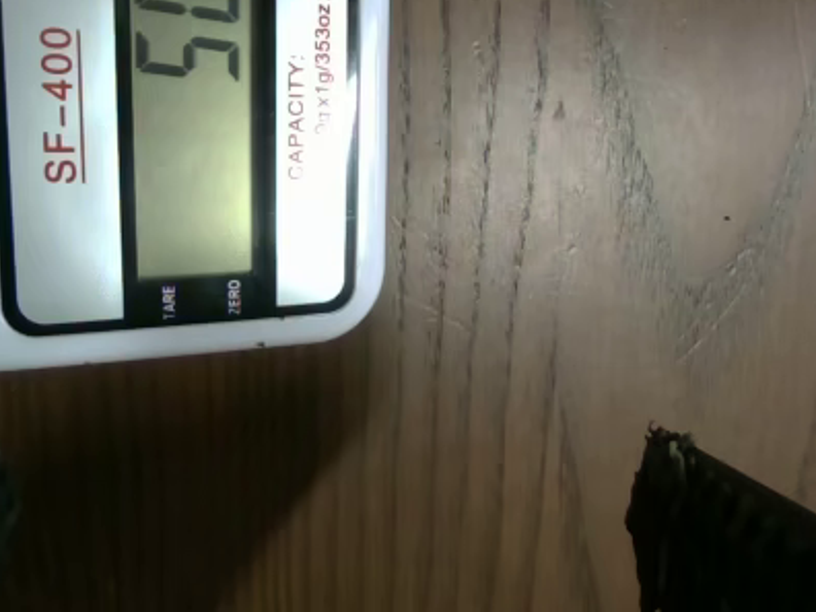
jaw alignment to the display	2.0 centimetres to the left and 5.0 centimetres up
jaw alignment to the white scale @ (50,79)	3.9 centimetres to the left and 5.1 centimetres up
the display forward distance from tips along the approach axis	3.4 centimetres
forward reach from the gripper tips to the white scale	2.7 centimetres
